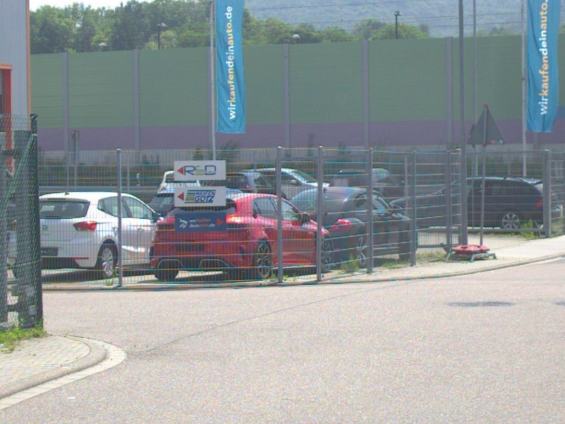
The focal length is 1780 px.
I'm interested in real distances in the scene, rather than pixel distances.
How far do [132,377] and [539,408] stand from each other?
125 inches

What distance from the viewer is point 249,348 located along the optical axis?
51.8 ft

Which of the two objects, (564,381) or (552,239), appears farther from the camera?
(552,239)

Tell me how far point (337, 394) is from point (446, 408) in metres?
1.06

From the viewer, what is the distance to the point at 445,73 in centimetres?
7669

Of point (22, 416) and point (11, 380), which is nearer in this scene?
point (22, 416)

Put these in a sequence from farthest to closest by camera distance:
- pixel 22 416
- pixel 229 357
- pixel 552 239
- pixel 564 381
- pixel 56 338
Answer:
pixel 552 239 → pixel 56 338 → pixel 229 357 → pixel 564 381 → pixel 22 416

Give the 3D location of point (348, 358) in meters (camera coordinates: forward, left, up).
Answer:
(14.95, -0.55, -1.22)

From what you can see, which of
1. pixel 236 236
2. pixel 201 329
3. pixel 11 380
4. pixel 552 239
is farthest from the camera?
pixel 552 239

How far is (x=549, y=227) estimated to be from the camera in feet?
145

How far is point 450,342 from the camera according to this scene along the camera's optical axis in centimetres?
1645

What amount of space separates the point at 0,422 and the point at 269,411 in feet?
5.79

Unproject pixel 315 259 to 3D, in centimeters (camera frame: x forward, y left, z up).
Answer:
(2983, -55, -79)

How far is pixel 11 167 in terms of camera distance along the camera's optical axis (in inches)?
674

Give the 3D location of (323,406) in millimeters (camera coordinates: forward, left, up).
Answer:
(11848, -271, -1283)

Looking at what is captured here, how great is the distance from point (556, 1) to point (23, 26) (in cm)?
1657

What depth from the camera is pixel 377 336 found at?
55.8ft

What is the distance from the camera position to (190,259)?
27744mm

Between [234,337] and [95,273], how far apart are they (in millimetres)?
13315

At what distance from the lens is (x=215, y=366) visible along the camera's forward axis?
47.0 ft

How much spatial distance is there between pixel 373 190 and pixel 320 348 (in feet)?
45.4

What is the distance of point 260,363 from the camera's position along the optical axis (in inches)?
575

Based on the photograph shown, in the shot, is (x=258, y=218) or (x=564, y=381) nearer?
(x=564, y=381)
